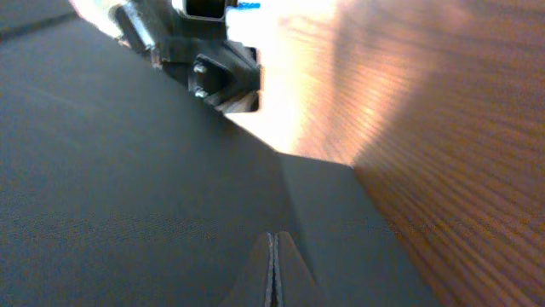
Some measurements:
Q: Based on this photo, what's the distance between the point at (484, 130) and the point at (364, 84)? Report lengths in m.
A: 0.138 m.
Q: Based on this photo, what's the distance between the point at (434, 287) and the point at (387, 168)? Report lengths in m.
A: 0.093 m.
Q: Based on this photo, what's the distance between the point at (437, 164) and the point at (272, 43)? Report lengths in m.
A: 0.608 m.
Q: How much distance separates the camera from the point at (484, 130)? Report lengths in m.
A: 0.157 m.
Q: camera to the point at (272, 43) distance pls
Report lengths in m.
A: 0.710 m.
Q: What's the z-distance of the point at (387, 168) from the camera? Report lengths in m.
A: 0.230 m.
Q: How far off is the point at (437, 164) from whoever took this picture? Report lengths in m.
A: 0.184 m.
